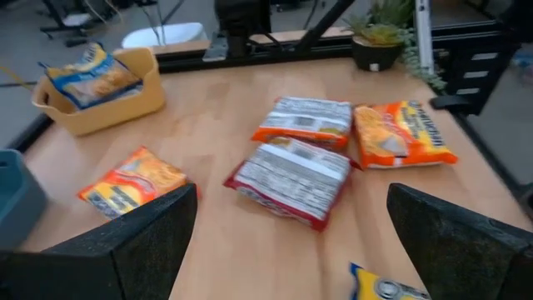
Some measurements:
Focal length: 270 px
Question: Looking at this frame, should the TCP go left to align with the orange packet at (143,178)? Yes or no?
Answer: Yes.

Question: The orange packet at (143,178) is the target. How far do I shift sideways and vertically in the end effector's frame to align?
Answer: Left by 173 millimeters and down by 95 millimeters.

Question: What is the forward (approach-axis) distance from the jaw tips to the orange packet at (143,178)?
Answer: 218 millimeters.

